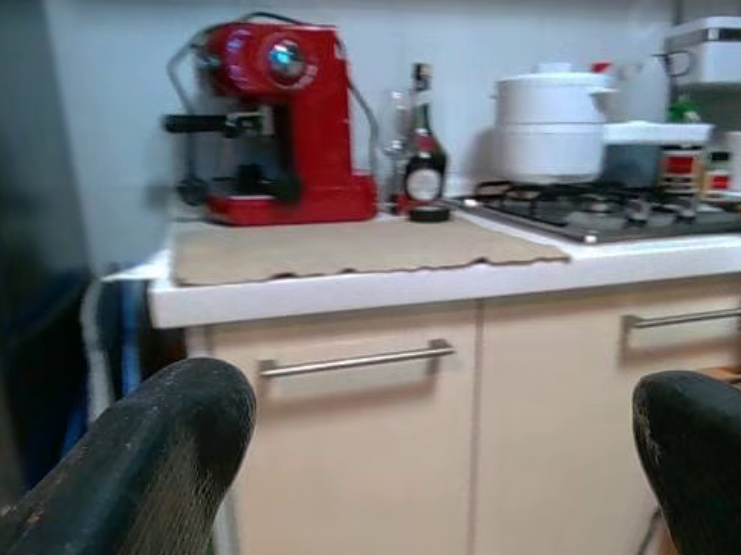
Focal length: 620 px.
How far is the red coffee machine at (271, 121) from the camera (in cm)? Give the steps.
Physical size ≈ 28.7 cm
Endpoints: (165, 126), (348, 119)
Size in the image = √((348 - 165)² + (126 - 119)²) = 183 px
Distance = focal length · physical size / size in the image = 620 · 28.7 / 183 = 97.2 cm
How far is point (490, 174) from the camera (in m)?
1.249
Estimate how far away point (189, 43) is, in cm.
101.0
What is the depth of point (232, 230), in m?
0.892
